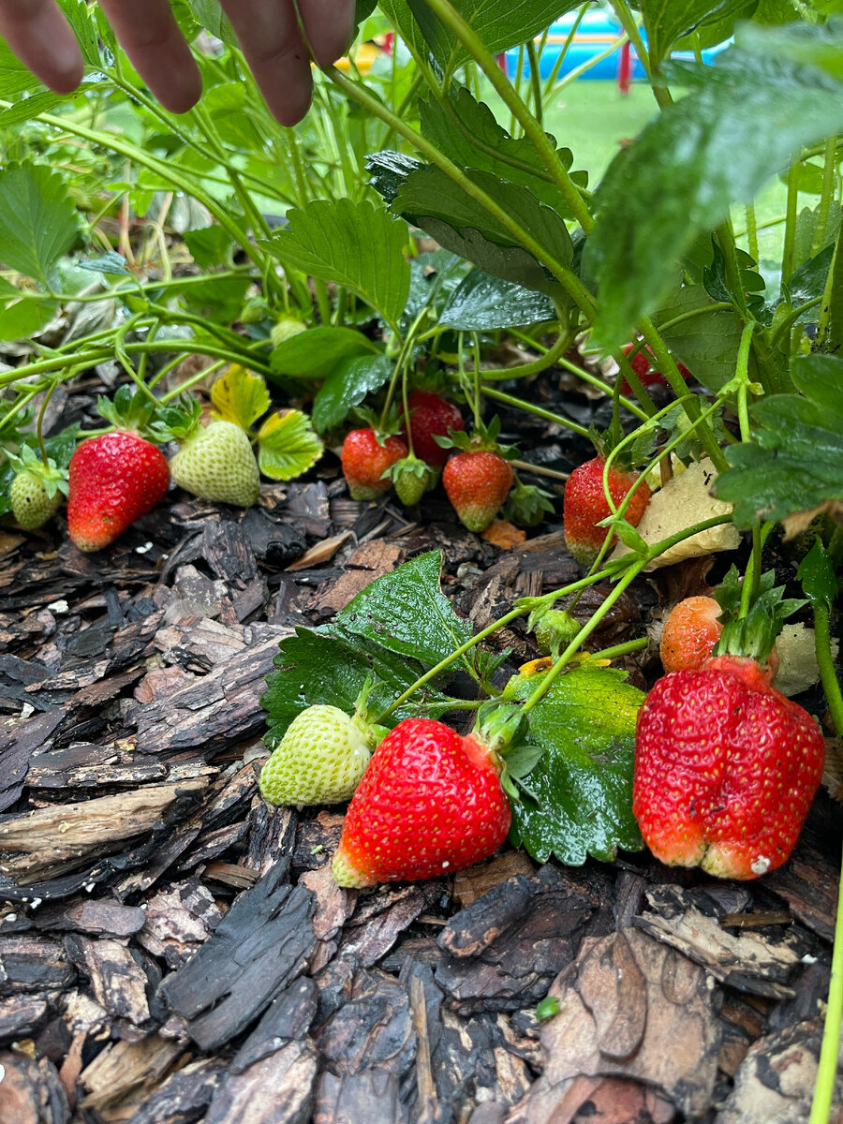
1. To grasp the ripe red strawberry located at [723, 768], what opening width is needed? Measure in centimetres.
4.0 cm
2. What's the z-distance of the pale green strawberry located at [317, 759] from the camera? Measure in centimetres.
29.3 cm
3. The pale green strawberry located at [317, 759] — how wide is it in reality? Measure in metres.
0.023 m
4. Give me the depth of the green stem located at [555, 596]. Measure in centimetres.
28.2 cm
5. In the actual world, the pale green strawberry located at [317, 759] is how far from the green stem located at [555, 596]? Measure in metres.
0.069 m
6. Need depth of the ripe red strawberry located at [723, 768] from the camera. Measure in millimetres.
260 mm
